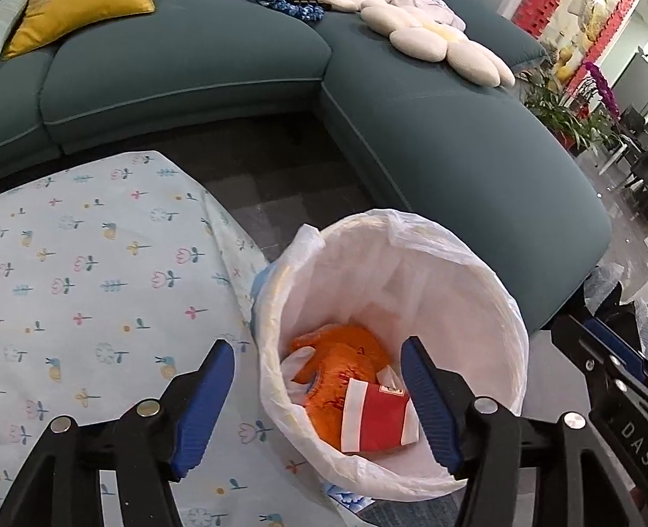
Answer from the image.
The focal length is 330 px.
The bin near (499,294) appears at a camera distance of 30.2 cm.
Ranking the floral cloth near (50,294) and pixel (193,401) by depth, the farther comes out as the floral cloth near (50,294).
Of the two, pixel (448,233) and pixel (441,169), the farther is pixel (441,169).
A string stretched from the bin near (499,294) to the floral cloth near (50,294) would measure 42.7 cm.
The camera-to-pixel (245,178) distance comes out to 92.0 cm.
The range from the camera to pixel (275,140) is 103.4 cm.
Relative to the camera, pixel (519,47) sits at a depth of 93.7 cm.
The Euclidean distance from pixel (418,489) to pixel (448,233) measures 24.2 cm.
